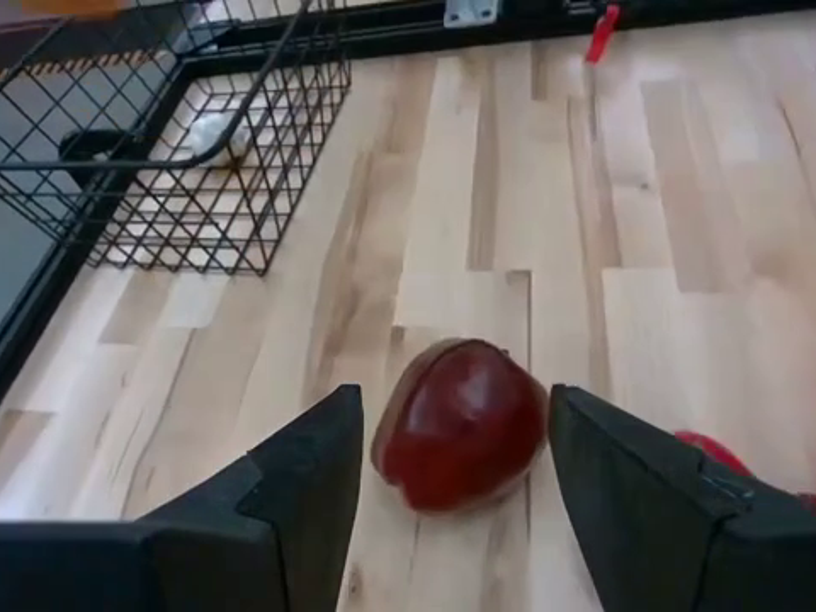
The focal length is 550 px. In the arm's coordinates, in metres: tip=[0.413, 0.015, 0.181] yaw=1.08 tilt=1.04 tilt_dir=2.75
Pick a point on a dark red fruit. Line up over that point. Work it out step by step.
Dark red fruit: pixel (461, 430)
Going straight down, the gripper lands at: (501, 602)
Error right in the picture ≈ -0.008 m
Error up in the picture ≈ 0.053 m
Picture right, in the arm's axes = (cos(yaw), sin(yaw)) = (cos(1.08), sin(1.08)) = (0.471, 0.882)
Picture up, in the arm's axes = (-sin(yaw), cos(yaw)) = (-0.882, 0.471)
Move = error right × picture right + error up × picture up = -0.008 × (0.471, 0.882) + 0.053 × (-0.882, 0.471) = (-0.051, 0.018) m
Goal = tip + move = (0.413, 0.015) + (-0.051, 0.018) = (0.362, 0.033) m
Distance to move = √((-0.051)² + 0.018²) = 0.054 m
Lined up to begin with (within 0.02 m)? 0.054 ≥ 0.02, so no
